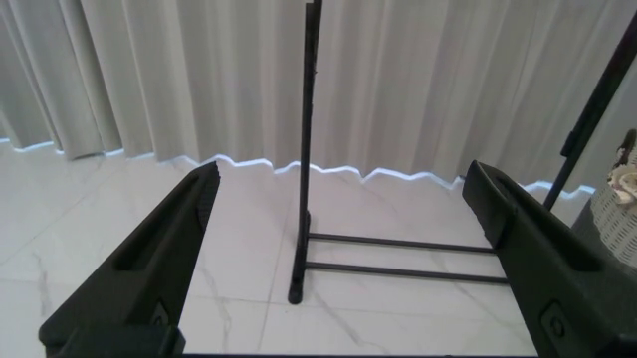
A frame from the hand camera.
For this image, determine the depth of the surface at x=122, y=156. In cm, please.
150.2 centimetres
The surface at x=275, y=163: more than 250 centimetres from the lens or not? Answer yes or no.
No
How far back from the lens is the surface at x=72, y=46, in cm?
128.8 centimetres
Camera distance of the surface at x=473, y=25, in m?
1.229 metres
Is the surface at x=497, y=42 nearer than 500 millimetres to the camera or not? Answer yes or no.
No
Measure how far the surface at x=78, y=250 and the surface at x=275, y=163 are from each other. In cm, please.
81.2 centimetres
